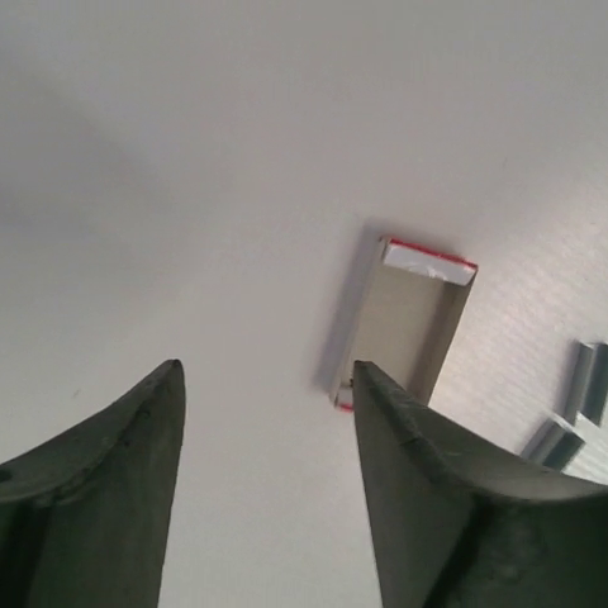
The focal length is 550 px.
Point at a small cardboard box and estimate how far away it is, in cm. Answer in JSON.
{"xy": [418, 278], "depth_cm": 21.1}
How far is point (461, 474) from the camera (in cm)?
7.2
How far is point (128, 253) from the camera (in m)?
0.19
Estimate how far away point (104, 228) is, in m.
0.19
